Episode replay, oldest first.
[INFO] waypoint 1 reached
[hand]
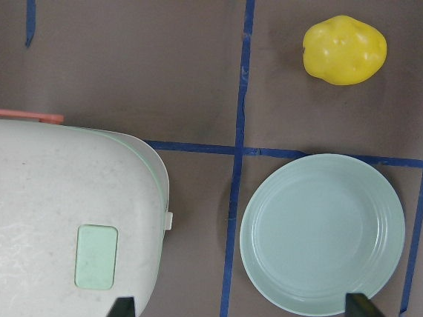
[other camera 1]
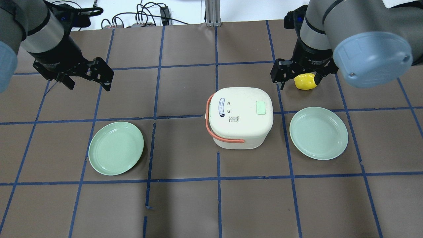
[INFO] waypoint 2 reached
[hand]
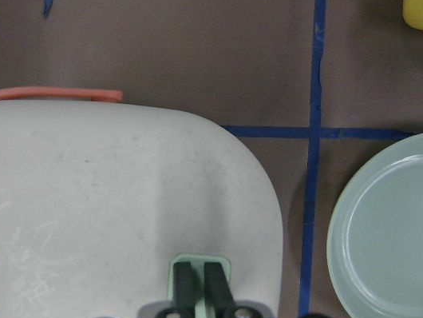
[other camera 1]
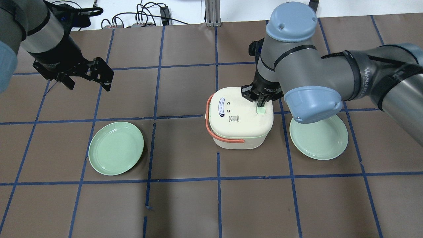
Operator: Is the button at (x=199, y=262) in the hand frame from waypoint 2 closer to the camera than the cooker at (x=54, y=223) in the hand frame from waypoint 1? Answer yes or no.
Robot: Yes.
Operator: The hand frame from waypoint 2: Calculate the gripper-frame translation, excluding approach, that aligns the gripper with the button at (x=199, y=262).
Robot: Right by 1 mm, up by 11 mm.
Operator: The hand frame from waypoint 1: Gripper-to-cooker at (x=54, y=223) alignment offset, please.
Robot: Left by 117 mm, up by 22 mm.
